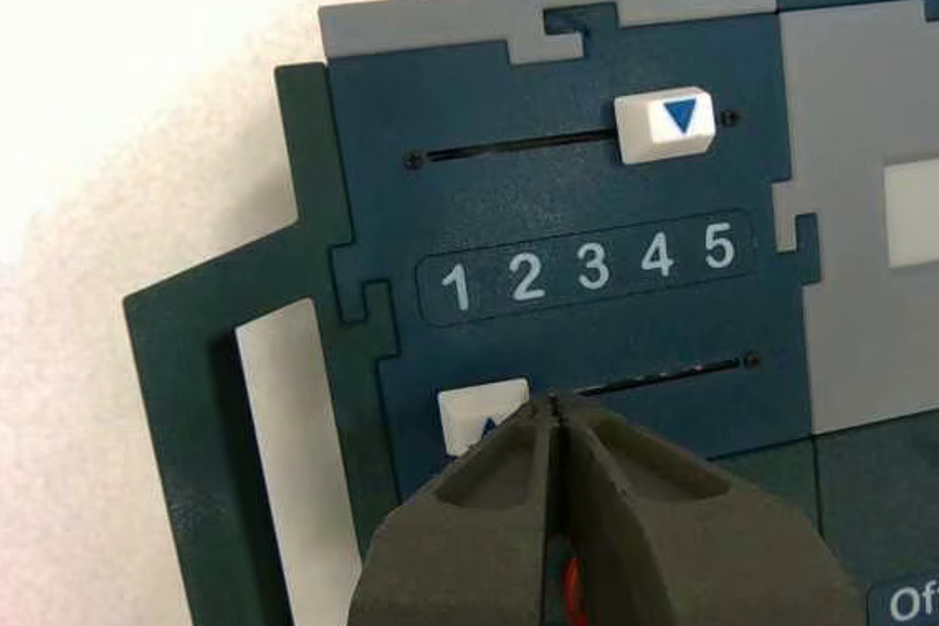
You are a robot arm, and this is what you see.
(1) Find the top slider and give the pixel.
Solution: x=667, y=121
